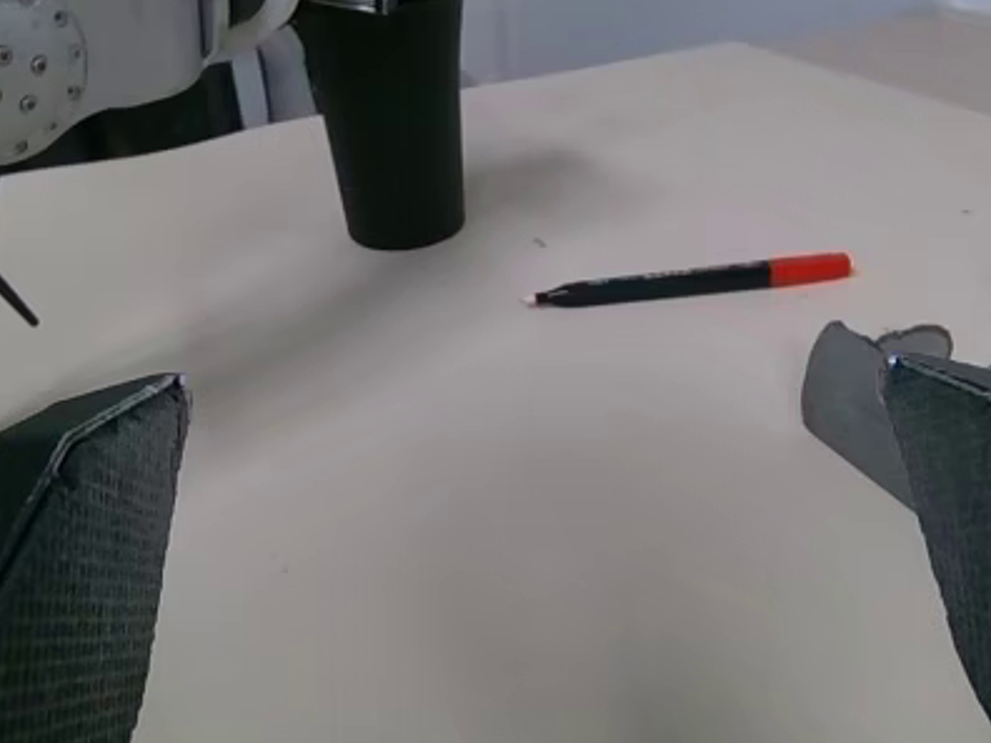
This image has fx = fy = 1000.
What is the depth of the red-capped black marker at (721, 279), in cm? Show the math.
Physical span: about 13.2 cm
Opposite edges: (526, 301), (852, 265)
Span in pixels = sqrt((852 - 526)^2 + (301 - 265)^2) = 328 px
Distance = focal length * physical span / span in pixels = 1000 * 13.2 / 328 = 40.2 cm
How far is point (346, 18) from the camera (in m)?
0.414
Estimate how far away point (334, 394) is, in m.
0.366
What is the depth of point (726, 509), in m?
0.285
